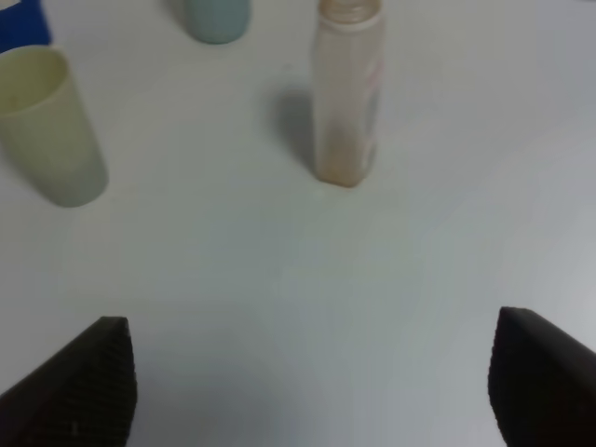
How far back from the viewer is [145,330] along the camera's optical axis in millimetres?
357

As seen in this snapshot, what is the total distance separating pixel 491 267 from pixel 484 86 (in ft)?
0.61

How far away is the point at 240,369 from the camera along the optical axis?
1.108ft

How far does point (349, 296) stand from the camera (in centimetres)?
36.4

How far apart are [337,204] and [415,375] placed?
0.453ft

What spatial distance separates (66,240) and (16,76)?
11.6 cm

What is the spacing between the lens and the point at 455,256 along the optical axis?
378 millimetres

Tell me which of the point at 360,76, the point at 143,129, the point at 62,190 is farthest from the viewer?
the point at 143,129

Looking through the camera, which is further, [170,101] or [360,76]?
[170,101]

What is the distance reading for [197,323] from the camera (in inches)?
14.08

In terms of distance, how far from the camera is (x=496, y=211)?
0.40m

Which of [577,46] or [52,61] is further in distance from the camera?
[577,46]

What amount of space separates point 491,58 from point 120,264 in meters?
0.36

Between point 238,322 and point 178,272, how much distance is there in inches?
2.33

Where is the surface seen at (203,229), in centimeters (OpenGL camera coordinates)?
(-6.7, -0.2, -40.4)

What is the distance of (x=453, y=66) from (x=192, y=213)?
0.27 m

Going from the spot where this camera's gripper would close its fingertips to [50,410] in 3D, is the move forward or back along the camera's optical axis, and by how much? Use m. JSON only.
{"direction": "back", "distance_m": 0.038}

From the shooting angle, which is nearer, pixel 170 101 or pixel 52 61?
pixel 52 61

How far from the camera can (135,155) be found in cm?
45.5

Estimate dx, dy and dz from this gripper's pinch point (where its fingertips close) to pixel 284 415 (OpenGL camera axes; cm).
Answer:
(-1.1, -7.6, -19.9)

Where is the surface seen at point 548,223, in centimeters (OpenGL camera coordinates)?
(17.4, 0.2, -39.0)

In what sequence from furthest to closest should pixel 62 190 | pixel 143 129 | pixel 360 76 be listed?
pixel 143 129
pixel 62 190
pixel 360 76

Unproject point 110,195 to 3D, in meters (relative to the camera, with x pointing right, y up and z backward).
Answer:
(-0.141, 0.024, -0.429)

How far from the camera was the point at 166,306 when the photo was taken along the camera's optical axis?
36.7 cm

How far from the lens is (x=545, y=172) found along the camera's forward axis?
0.42 metres

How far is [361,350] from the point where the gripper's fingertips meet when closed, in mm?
228

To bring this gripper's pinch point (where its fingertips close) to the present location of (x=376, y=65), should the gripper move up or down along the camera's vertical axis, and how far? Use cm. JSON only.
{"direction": "up", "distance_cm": 13.1}
